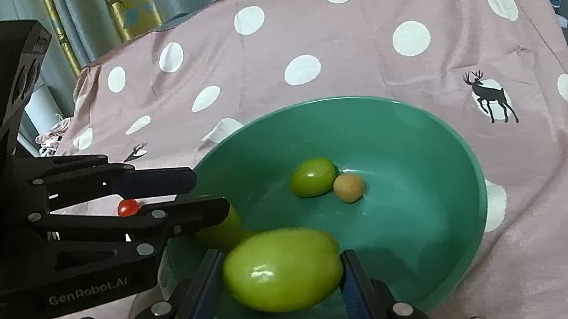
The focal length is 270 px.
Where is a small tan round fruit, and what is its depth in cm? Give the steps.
Location: (349, 187)
Endpoints: (332, 188), (365, 188)
Size in the image = 365 - 332 = 33 px
Physical size ~ 2.9 cm
Depth = focal length * physical size / size in the image = 270 * 2.9 / 33 = 23.7 cm
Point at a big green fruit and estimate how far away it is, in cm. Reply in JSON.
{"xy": [283, 271], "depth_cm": 9.5}
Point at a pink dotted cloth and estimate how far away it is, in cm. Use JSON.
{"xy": [372, 44], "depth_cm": 40.3}
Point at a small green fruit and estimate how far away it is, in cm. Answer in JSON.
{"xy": [312, 176], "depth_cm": 24.3}
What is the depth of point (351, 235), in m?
0.22
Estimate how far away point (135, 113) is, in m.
0.60
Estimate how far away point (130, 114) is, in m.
0.61
